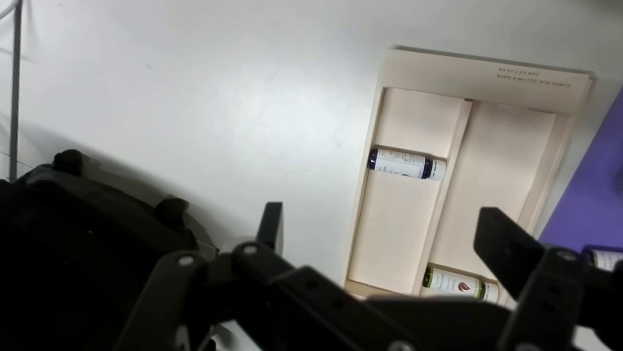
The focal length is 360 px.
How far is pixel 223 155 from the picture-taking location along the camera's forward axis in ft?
1.494

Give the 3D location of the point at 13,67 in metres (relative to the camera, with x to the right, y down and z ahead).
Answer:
(-0.401, -0.145, 0.491)

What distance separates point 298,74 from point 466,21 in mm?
177

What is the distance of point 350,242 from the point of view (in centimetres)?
43.1

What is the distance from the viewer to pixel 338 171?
1.396 ft

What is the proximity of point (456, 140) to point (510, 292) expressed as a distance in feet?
0.873

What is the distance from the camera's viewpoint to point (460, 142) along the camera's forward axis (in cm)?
37.7

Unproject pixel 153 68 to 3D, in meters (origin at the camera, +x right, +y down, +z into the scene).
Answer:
(-0.193, -0.130, 0.443)

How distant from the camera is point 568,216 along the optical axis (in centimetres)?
37.8

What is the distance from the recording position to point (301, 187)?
0.443 metres

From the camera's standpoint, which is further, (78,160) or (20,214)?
(78,160)

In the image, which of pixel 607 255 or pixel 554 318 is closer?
pixel 554 318

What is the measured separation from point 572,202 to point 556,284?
13.71 inches

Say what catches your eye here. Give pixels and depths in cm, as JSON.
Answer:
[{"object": "green-ended bottle", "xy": [462, 285], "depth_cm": 40.6}, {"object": "blue-ended bottle", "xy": [400, 163], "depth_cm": 38.2}]

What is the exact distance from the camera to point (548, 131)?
1.178 feet

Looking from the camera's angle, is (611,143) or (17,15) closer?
(611,143)

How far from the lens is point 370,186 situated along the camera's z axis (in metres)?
0.420
